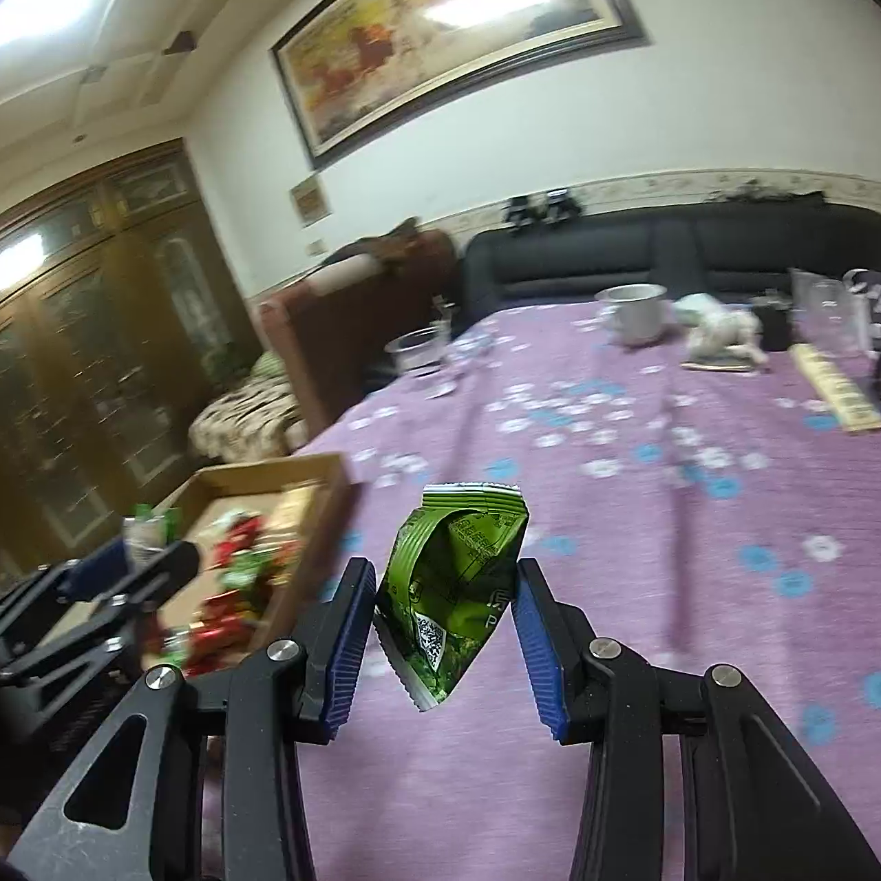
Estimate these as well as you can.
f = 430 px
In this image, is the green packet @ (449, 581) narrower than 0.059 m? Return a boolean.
True
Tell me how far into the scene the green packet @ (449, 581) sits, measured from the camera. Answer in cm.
11 cm.
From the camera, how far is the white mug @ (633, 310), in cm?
46 cm.
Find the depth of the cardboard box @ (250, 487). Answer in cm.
43 cm.
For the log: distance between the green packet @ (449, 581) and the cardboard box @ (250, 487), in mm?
386 mm.
